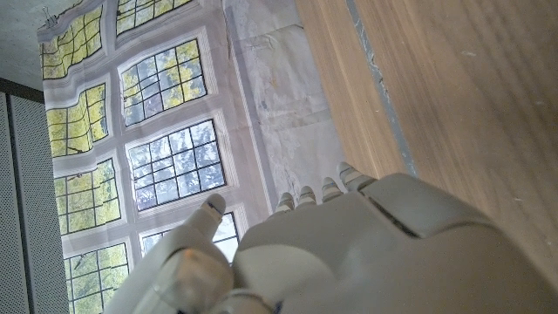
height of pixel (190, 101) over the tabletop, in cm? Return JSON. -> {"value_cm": 35.1}
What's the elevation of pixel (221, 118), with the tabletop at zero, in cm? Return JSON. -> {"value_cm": 27.7}
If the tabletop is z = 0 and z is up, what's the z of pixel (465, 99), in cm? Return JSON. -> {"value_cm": 0.0}
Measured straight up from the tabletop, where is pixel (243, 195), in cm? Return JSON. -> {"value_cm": 26.9}
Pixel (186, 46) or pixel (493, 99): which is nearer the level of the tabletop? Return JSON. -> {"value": "pixel (493, 99)"}
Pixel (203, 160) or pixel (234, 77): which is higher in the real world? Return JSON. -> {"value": "pixel (203, 160)"}
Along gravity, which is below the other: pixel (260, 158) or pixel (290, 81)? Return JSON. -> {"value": "pixel (290, 81)"}
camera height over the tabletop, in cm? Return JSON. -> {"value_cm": 11.7}
